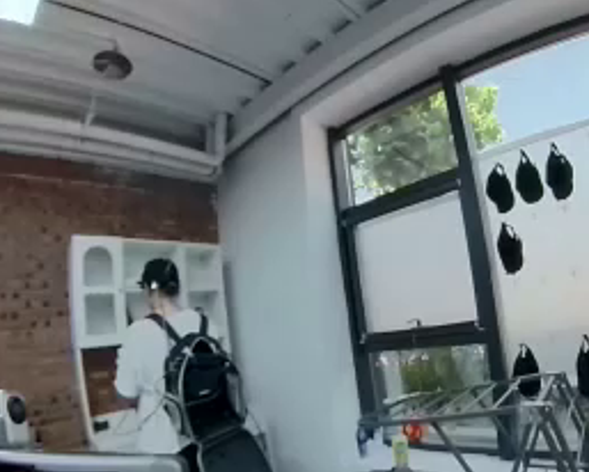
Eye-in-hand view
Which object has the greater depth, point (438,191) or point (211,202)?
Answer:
point (211,202)
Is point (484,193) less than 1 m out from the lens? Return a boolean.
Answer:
False
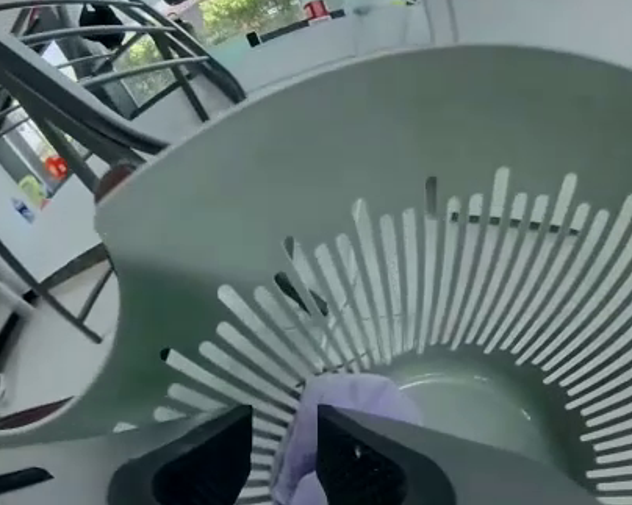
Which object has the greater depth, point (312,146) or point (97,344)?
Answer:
point (97,344)
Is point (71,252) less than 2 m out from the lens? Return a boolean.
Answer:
True
